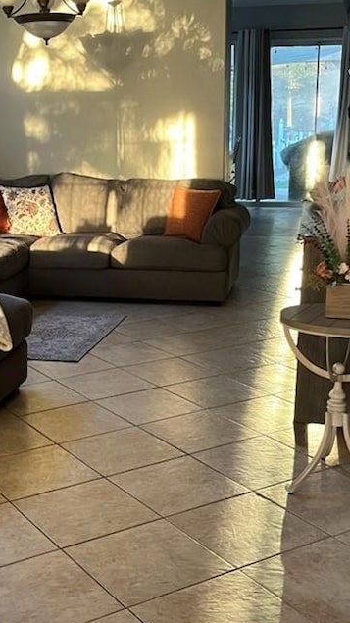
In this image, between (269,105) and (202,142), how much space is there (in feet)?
17.5

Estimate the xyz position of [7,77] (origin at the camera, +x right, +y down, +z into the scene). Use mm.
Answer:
(-1408, -1967, 6746)

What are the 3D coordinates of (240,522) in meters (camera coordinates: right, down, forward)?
(0.22, 0.72, 2.79)

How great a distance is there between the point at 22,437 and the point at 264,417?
43.6 inches

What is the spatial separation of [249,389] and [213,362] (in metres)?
0.48

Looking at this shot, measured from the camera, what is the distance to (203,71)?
642 centimetres

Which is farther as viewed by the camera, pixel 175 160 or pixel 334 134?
pixel 334 134

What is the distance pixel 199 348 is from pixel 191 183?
1940 mm

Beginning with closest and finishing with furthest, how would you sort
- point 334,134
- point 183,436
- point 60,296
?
point 183,436, point 60,296, point 334,134

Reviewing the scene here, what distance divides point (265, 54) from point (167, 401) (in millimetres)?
8482

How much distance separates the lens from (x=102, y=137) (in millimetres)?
6669

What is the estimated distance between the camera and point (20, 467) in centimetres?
316

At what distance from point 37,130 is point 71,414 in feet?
12.2

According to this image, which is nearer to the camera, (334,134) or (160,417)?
(160,417)

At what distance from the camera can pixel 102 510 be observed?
9.30 feet

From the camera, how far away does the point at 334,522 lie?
110 inches

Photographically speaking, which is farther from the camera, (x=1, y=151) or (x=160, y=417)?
(x=1, y=151)

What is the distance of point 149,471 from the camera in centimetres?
316

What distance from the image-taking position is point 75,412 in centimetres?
374

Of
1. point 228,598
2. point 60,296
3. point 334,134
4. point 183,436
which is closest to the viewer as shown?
point 228,598

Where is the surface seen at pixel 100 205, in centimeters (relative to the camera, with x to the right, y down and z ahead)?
(-59, -84, 645)

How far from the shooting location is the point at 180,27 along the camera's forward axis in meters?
6.38

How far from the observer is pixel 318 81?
11.5m
